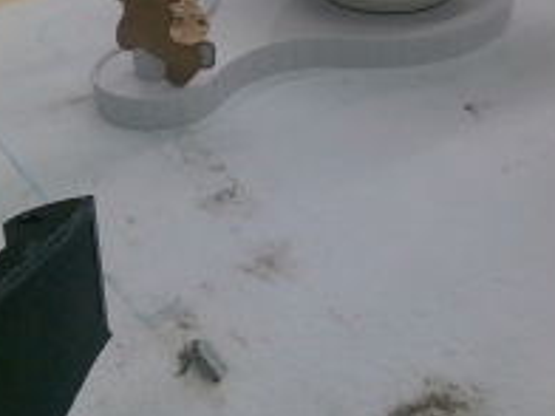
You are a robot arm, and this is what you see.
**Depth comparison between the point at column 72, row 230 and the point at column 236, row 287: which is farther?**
the point at column 236, row 287

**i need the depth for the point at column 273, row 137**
26.0 centimeters

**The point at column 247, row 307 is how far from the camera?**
19.2 centimeters

